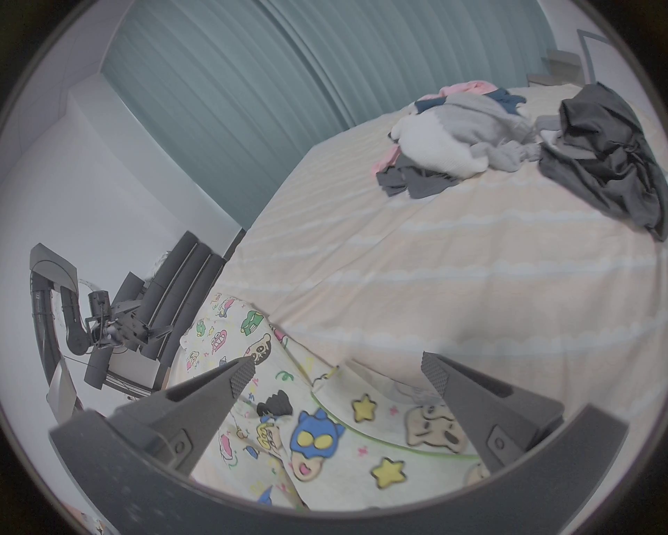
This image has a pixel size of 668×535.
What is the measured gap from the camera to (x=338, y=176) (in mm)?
487

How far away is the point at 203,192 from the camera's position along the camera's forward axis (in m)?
1.59

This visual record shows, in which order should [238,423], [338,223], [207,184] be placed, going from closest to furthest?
1. [238,423]
2. [338,223]
3. [207,184]

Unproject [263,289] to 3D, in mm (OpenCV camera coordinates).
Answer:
(-136, 43, 334)

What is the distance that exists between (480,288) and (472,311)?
26mm

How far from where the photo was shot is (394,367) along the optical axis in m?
0.15

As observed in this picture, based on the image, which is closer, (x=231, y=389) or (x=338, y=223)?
(x=231, y=389)

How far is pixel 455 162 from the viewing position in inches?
8.42

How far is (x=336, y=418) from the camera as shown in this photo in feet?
0.38

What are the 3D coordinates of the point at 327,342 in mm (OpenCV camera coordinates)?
(-7, 85, 195)

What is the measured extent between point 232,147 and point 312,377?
5.879 feet

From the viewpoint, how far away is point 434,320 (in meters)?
0.15

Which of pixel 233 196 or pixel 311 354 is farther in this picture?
pixel 233 196

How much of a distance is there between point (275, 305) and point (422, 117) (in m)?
0.40

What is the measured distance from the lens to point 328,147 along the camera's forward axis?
82.7 centimetres

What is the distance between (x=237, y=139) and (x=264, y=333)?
1.67 metres

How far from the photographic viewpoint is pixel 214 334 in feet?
0.95

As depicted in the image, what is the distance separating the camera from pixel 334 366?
0.558ft

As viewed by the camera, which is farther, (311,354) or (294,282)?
(294,282)

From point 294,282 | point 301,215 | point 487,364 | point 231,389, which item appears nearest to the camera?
point 231,389

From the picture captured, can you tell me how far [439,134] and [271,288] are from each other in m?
0.38

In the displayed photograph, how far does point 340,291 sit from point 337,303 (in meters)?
0.02

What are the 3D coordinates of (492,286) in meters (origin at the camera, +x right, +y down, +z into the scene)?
(0.153, 0.019, 0.137)
